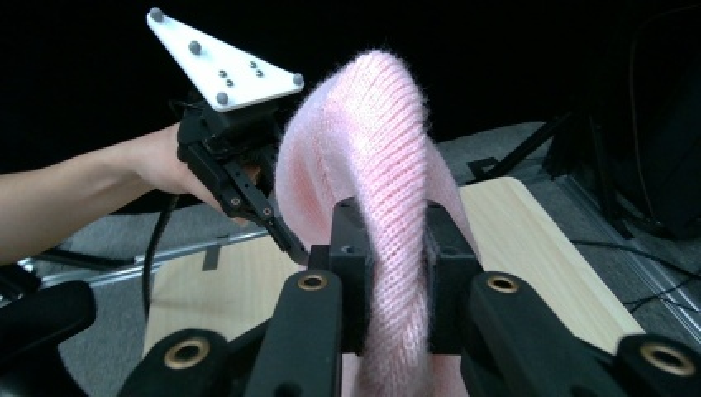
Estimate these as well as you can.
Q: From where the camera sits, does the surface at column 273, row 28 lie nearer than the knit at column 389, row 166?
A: No.
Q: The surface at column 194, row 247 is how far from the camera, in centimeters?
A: Around 134.2 cm.
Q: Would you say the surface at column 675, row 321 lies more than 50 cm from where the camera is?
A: Yes.
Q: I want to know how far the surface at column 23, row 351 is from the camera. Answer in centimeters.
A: Around 43.1 cm.
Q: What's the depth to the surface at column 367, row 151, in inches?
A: Around 3.5 in.
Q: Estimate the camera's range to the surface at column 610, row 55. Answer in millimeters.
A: Around 1077 mm.
